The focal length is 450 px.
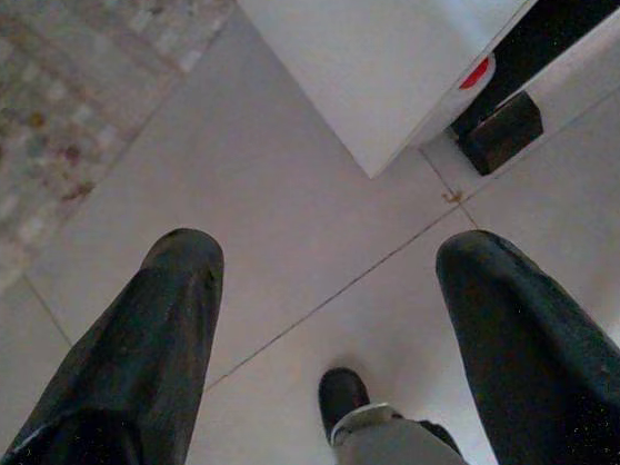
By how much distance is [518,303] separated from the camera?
7.3 centimetres

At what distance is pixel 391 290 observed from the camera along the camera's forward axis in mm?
638

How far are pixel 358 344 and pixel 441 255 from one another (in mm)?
550

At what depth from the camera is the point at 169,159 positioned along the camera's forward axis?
0.652 m

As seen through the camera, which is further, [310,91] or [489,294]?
[310,91]

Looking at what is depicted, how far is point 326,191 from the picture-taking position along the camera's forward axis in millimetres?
646

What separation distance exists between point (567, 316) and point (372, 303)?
57.7cm

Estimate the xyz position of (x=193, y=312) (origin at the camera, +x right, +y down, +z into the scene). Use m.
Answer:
(-0.020, 0.013, 0.076)

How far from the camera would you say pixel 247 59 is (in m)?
0.664

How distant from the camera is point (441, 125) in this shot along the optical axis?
0.518 meters

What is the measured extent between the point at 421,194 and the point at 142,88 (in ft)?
1.434

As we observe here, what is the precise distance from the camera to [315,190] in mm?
645

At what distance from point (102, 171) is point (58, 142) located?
7.9cm

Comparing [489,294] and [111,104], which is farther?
[111,104]

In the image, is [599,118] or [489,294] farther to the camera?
[599,118]

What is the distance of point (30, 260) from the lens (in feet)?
2.106

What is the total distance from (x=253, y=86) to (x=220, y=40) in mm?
87

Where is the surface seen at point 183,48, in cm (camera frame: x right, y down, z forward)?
(-18.9, -27.4, 66.3)

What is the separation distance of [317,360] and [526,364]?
584 millimetres

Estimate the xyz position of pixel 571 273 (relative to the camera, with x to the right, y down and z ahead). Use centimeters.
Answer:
(37.3, 5.8, 64.6)

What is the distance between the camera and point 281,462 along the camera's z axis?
2.027 feet
